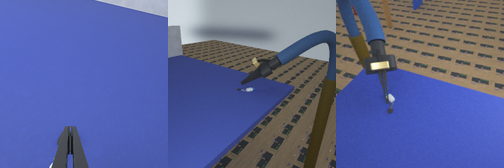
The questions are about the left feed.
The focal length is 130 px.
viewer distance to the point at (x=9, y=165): 12.7 cm
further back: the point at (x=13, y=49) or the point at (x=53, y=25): the point at (x=53, y=25)
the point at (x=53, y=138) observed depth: 15.5 cm
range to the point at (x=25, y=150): 14.0 cm
